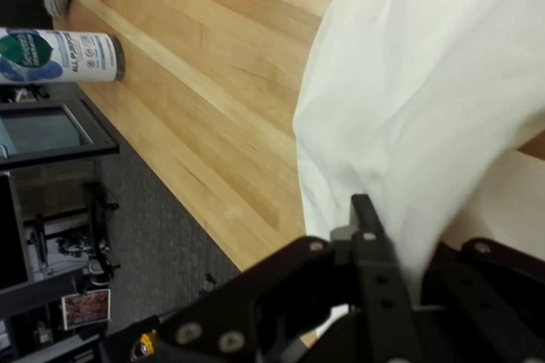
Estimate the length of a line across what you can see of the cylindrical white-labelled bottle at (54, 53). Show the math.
Physical span ≈ 7.0 cm
Endpoints: (54, 31), (54, 82)
Span in the image = 82 − 31 = 51 px
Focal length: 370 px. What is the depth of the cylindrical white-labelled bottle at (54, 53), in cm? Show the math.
Depth = focal length × physical span / span in the image = 370 × 7.0 / 51 = 50.8 cm
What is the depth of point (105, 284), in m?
4.457
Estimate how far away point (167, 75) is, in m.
0.491
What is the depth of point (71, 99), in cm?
383.8
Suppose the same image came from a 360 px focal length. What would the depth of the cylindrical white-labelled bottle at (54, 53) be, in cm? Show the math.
Depth = focal length × physical span / span in the image = 360 × 7.0 / 51 = 49.4 cm
